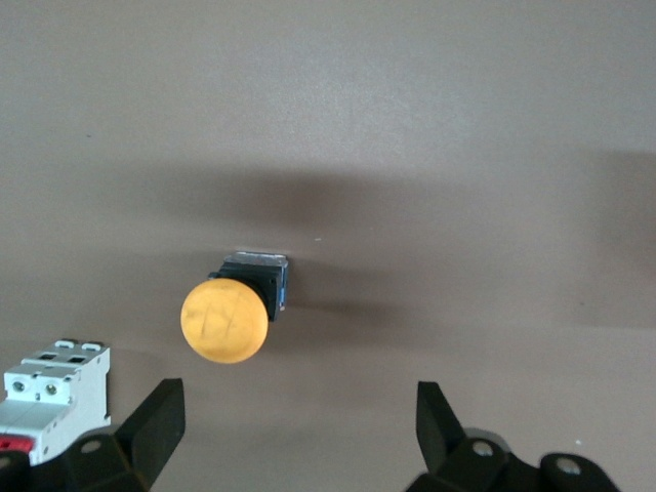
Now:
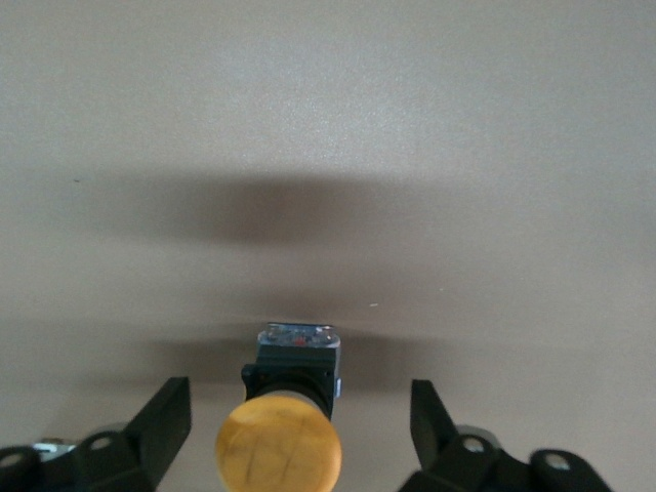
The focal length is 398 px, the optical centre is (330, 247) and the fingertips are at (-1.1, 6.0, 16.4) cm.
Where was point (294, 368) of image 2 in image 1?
[247, 276]
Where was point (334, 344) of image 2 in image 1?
[282, 265]
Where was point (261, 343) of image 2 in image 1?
[226, 261]
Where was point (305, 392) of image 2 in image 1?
[251, 287]
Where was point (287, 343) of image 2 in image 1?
[246, 262]
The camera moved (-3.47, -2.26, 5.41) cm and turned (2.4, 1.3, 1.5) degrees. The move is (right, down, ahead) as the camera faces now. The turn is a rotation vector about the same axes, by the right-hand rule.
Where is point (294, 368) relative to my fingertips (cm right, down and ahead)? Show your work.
Same point in image 1: (247, 276)
Lens distortion: small
Without the rotation = (247, 276) rotated by (-2.4, -1.3, -1.5) degrees = (238, 295)
Shift in y = 295 - 368 = -73 px
Pixels from centre = 295 - 247 = 48 px
Depth = (focal length * move down - pixels from centre * move ahead) / shift = (398 * (-2.26) - 48 * 5.41) / (-73) = (-899.48 - 259.68) / (-73) = -1159.16 / (-73) = 15.9 cm
Right of the camera = (x - centre x) * depth / focal length = (294 - 330) * 15.9 / 398 = -1.4 cm
Down from the camera = (y - centre y) * depth / focal length = (368 - 247) * 15.9 / 398 = 4.8 cm
From the fingertips = (right, down, depth) - fingertips = (-1.4, 4.8, 15.9) - (-1.1, 6.0, 16.4) = (-0.3, -1.2, -0.5) cm
If I closed now, would that point be between the fingertips? maybe
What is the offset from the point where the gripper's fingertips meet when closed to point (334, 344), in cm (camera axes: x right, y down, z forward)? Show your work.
Same point in image 1: (282, 265)
Lens distortion: small
Without the rotation = (282, 265) rotated by (-2.4, -1.3, -1.5) degrees = (273, 283)
Shift in x = 273 - 334 = -61 px
Pixels from centre = 273 - 330 = -57 px
Depth = (focal length * move right - pixels from centre * move ahead) / shift = (398 * (-3.47) - (-57) * 5.41) / (-61) = (-1381.06 - (-308.37)) / (-61) = -1072.69 / (-61) = 17.6 cm
Right of the camera = (x - centre x) * depth / focal length = (334 - 330) * 17.6 / 398 = 0.2 cm
Down from the camera = (y - centre y) * depth / focal length = (344 - 247) * 17.6 / 398 = 4.3 cm
From the fingertips = (right, down, depth) - fingertips = (0.2, 4.3, 17.6) - (-1.1, 6.0, 16.4) = (1.3, -1.7, 1.2) cm
If I closed now, would that point be between the fingertips? maybe
